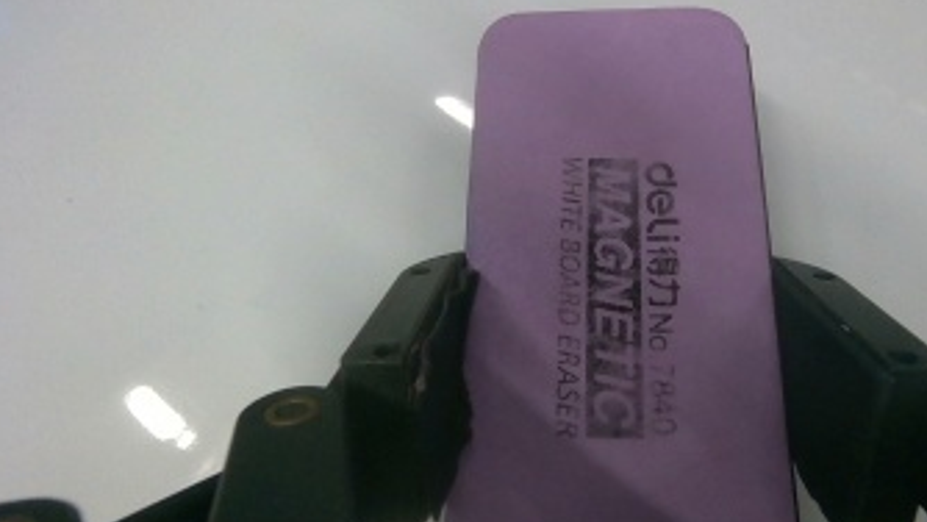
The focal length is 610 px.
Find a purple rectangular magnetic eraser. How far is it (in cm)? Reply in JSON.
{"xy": [623, 495], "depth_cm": 7.9}
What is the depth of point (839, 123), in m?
0.14
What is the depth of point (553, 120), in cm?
9.4
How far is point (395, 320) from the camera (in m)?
0.07
